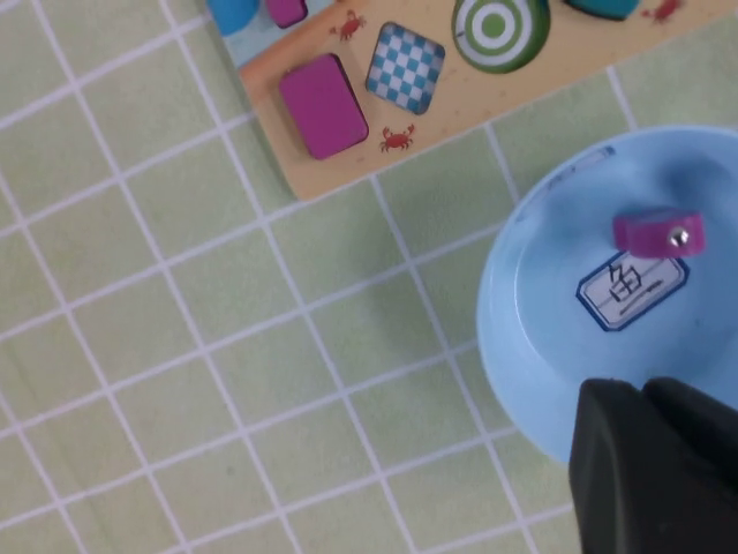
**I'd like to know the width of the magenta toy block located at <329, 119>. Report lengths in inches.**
1.0 inches

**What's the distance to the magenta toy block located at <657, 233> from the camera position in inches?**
9.0 inches

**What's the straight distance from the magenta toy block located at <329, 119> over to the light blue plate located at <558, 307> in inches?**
4.5 inches

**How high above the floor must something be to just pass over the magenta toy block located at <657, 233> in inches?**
1.6 inches

